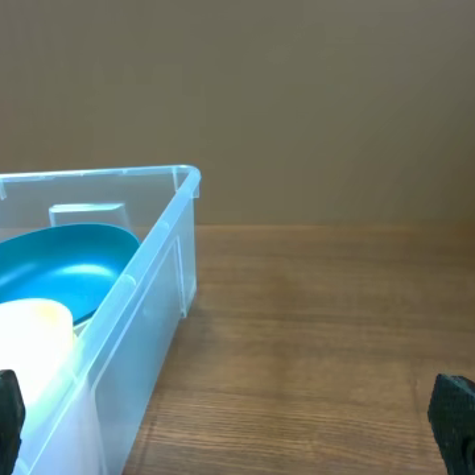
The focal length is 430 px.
- Estimate the left/right move needed to align the gripper with the blue bowl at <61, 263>.
[1] 19.6 cm to the right
[2] 19.6 cm to the left
- 2
- I need the approach-axis distance from the fingertips to the blue bowl.
[1] 19.9 cm
[2] 34.2 cm
- 2
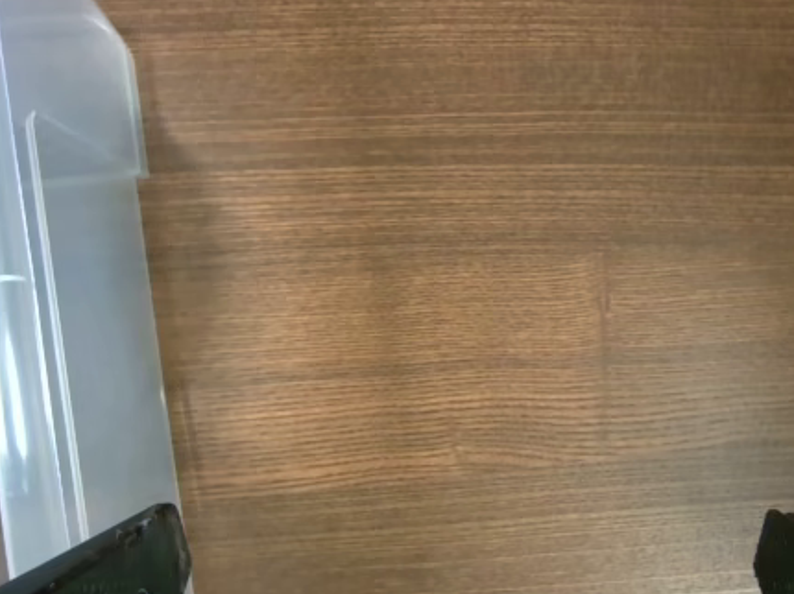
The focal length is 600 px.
- Estimate the left/right move needed to align the gripper with the container at <36, 59>.
[1] 12.7 cm to the left
[2] 12.7 cm to the right
- 1
- I need the approach-axis distance from the fingertips to the container at <36, 59>.
[1] 7.3 cm
[2] 10.8 cm
- 2
